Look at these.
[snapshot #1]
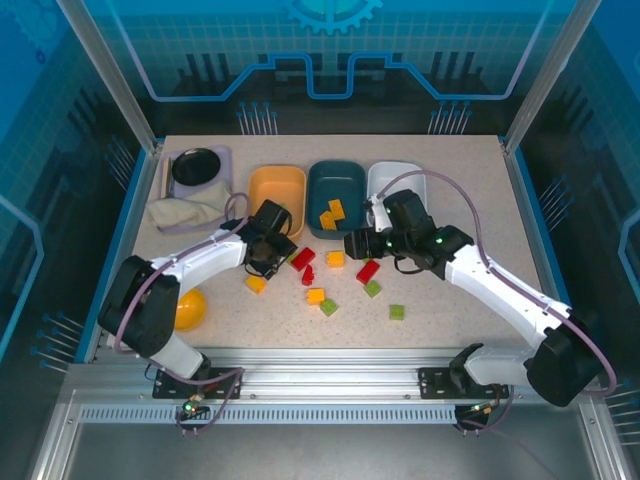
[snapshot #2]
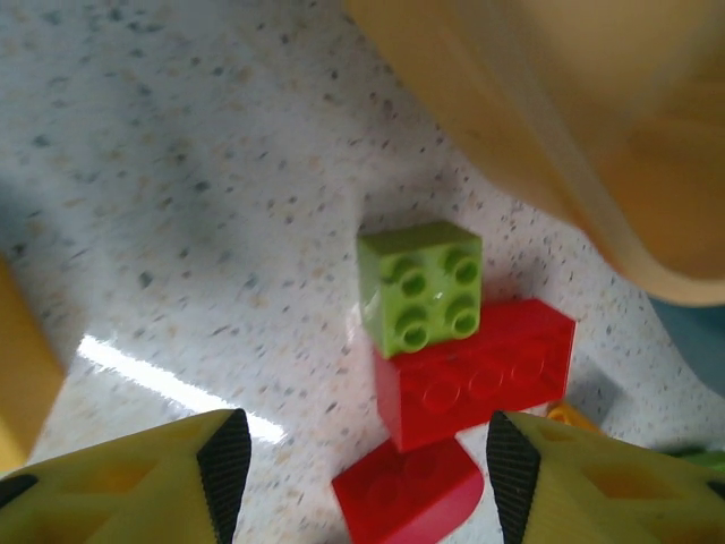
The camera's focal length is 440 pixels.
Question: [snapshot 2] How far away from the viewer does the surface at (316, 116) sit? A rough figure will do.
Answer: That's 0.12 m.

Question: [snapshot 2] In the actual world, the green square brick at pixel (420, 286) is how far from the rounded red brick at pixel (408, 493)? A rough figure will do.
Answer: Roughly 0.07 m in a straight line.

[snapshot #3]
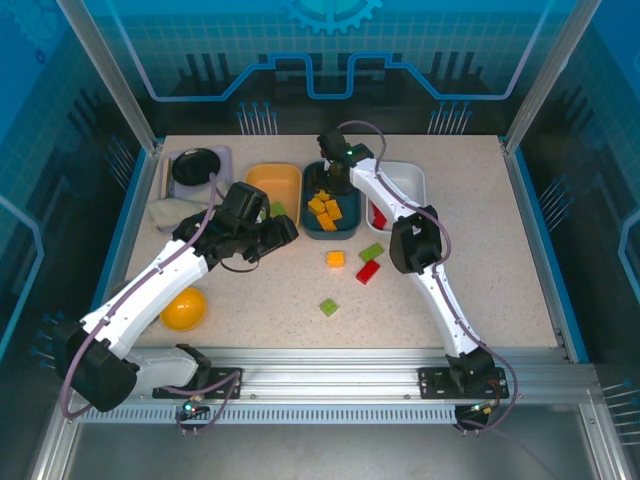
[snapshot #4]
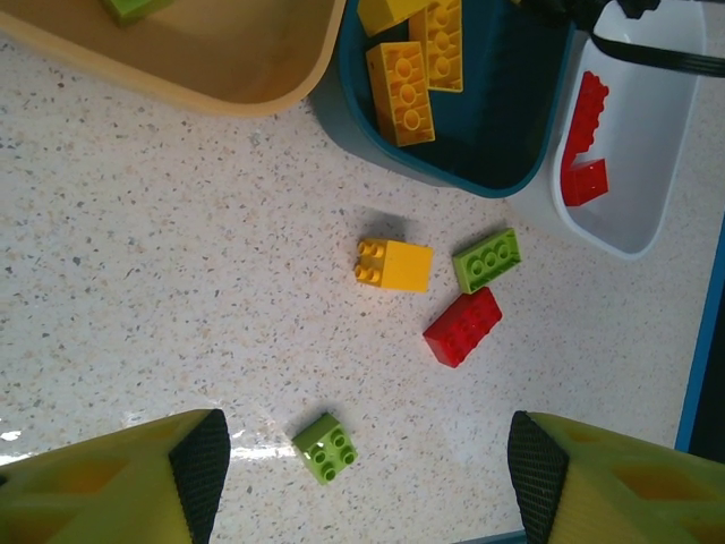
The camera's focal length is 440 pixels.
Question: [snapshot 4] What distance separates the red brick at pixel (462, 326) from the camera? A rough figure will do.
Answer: About 0.34 m.

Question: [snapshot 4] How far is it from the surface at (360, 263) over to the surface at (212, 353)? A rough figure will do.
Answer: My estimate is 0.11 m.

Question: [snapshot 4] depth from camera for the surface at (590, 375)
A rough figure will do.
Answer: Its depth is about 0.47 m.

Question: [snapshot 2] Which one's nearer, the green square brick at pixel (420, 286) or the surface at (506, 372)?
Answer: The green square brick at pixel (420, 286) is closer to the camera.

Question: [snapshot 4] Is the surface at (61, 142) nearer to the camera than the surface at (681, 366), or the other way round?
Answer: The surface at (61, 142), I think.

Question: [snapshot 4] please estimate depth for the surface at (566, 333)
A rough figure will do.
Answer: The depth is 0.44 m.

